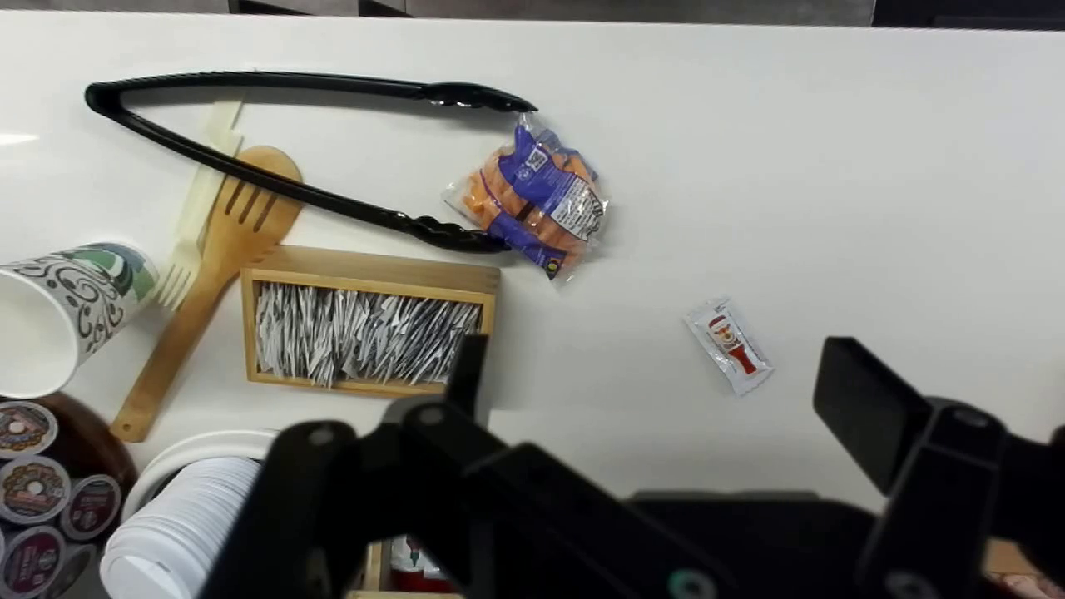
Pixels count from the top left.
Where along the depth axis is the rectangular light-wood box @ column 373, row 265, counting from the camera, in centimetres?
45.2cm, roughly.
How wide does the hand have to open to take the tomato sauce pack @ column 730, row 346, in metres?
It measures about 0.035m.
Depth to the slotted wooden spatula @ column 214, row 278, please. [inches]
Its depth is about 18.8in.
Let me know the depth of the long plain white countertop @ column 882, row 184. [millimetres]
The depth is 460mm.
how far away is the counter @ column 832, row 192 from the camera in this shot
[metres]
About 0.462m.
